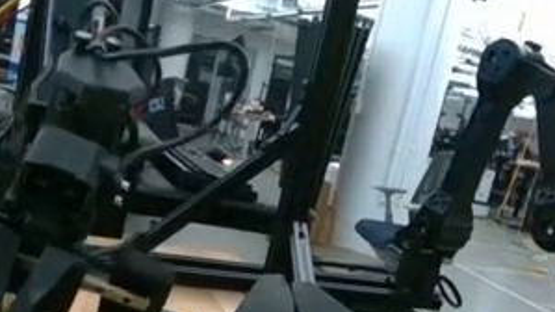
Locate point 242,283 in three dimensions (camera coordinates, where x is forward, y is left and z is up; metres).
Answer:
(0.782, 0.047, -0.168)

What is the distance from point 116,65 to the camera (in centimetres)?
40.8

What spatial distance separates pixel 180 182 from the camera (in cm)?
103.8

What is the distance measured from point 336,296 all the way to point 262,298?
0.743m

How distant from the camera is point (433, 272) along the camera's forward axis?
0.868 meters

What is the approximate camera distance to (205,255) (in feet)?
2.739

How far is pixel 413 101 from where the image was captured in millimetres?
3882

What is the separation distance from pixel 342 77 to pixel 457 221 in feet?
0.842

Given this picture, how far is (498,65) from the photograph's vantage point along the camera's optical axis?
812 millimetres

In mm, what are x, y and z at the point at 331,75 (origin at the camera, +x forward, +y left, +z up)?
(792, -68, 103)

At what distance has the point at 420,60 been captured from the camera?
387.4cm

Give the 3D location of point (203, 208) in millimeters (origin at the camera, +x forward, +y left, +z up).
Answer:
(814, 102, -73)

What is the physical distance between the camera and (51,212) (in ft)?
1.212

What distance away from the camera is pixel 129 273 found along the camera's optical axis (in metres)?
0.401
